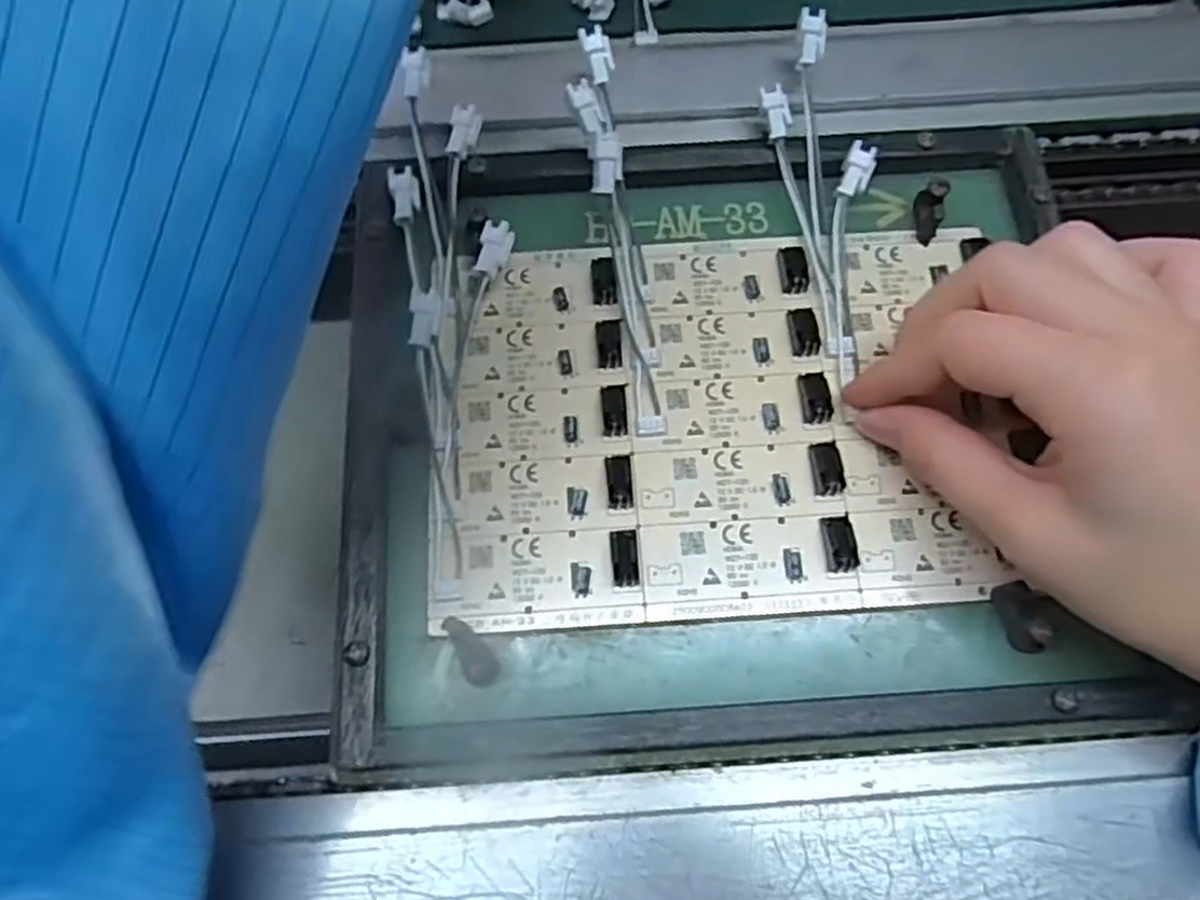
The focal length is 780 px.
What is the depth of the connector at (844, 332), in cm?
26.5
